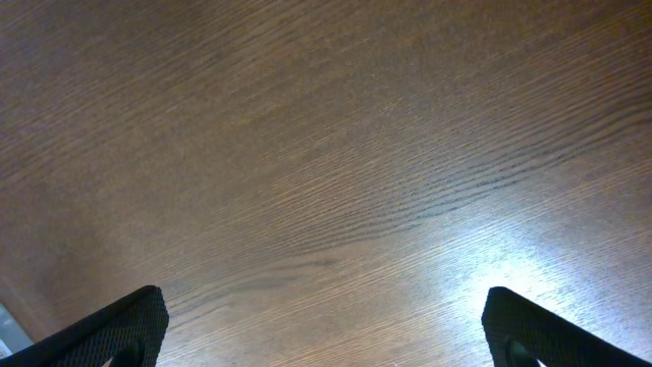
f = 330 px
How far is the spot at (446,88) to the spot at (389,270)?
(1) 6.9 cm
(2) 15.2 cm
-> 2
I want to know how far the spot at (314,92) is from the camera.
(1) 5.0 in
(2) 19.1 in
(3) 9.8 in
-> 3
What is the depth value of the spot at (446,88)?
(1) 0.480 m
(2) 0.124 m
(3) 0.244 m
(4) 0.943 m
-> 3
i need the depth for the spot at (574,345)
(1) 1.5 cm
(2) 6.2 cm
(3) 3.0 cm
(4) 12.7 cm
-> 2
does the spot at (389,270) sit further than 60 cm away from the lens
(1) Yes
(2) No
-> 2
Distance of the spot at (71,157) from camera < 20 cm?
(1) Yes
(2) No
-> 2
